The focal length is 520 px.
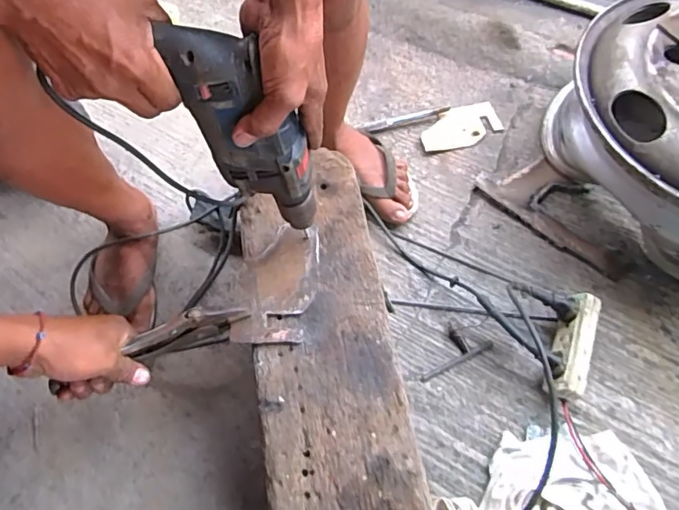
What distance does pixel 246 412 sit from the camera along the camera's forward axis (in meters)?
0.698

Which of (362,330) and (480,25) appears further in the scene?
(480,25)

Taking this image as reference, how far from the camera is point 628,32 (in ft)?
2.357

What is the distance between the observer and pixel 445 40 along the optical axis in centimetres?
102.2

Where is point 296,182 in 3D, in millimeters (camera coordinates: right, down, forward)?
(-40, -69, 480)

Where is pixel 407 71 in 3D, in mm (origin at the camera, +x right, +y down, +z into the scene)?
(133, -361, 991)

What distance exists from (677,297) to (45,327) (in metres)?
0.795

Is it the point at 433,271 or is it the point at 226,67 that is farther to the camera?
the point at 433,271

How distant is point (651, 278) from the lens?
0.767m

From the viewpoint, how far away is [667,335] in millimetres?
729

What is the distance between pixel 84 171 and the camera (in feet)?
1.826

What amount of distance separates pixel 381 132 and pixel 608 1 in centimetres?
62.4

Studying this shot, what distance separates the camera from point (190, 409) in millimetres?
696

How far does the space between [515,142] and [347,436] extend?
60.5cm

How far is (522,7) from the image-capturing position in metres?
1.057

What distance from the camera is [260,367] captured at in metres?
0.564

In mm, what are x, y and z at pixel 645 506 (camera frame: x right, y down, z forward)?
(346, 281, 624)

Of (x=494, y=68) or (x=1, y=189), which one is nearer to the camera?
(x=1, y=189)

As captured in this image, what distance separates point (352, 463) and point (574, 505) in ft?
0.947

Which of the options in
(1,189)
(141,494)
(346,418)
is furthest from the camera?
(1,189)

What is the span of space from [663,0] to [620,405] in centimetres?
58.6

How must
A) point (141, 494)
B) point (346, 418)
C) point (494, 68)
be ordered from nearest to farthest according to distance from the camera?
point (346, 418)
point (141, 494)
point (494, 68)

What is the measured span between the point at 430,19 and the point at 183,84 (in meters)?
0.807
